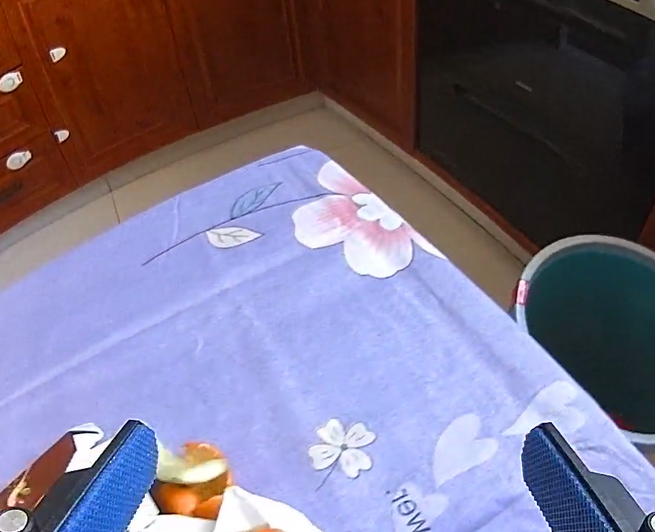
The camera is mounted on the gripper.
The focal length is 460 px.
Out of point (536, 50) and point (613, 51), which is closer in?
The closer one is point (613, 51).
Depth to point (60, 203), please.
About 1.236 m from the camera.
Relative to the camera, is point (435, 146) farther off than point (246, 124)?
No.
